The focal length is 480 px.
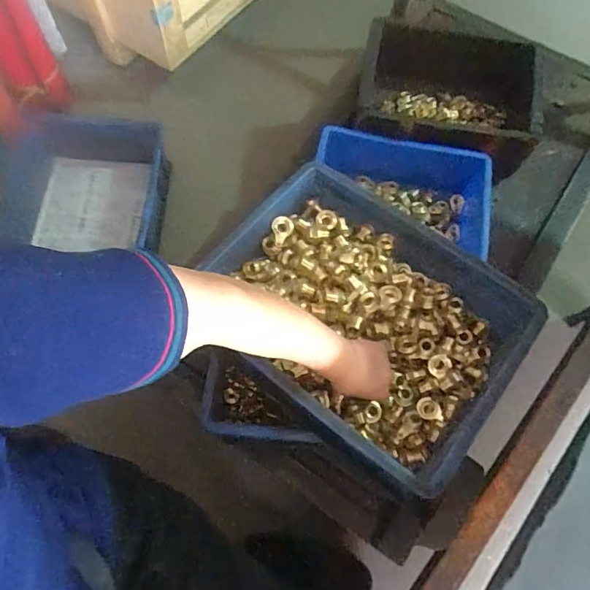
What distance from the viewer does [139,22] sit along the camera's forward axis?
115.5 centimetres

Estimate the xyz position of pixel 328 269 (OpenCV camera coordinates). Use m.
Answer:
(0.048, -0.036, 0.682)

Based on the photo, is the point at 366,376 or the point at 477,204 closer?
the point at 366,376

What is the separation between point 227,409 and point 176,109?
0.960m

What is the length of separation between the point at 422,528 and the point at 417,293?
1.312ft

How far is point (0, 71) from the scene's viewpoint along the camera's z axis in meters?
1.115

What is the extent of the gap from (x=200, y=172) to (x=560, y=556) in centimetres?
138.6

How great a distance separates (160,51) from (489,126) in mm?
813

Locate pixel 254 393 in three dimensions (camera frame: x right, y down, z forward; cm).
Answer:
(-6.9, 16.8, 80.6)

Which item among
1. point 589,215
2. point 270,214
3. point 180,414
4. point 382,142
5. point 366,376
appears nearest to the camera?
point 366,376

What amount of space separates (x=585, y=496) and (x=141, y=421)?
0.666 meters

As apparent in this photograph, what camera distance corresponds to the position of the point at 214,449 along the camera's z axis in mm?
837

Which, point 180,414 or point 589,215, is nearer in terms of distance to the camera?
point 180,414

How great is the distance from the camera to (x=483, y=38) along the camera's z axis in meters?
1.051

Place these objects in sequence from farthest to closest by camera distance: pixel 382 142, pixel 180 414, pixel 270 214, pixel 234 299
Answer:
pixel 382 142, pixel 180 414, pixel 270 214, pixel 234 299

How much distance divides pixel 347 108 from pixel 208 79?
433 mm

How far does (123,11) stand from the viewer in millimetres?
1151

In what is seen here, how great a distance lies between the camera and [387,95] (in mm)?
1134

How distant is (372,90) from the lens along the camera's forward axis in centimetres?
112.5

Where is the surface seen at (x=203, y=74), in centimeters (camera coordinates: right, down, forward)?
(-25.9, -62.4, 134.2)

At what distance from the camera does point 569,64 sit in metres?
1.120

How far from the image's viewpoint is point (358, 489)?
821mm

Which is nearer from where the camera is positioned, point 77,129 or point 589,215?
point 77,129
